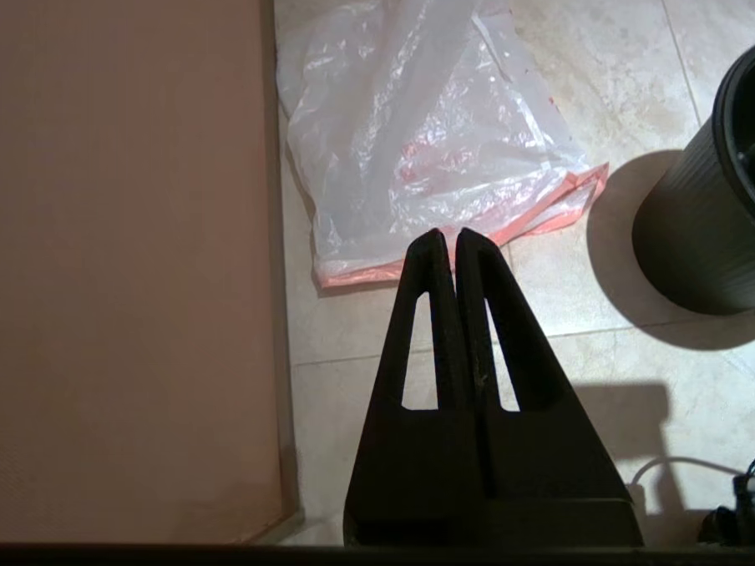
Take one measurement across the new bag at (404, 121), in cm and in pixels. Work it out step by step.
Real span ≈ 37.2 cm
Endpoints: (293, 157), (541, 78)
Apparent span = √((541 − 293)² + (157 − 78)²) = 260 px
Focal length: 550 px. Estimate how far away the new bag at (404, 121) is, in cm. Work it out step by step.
Depth = focal length × real span / apparent span = 550 × 37.2 / 260 = 78.7 cm
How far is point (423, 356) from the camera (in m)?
0.693
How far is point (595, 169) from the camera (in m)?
0.737
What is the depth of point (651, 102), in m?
0.791
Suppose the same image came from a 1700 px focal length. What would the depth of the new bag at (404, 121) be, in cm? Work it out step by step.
Depth = focal length × real span / apparent span = 1700 × 37.2 / 260 = 243.2 cm
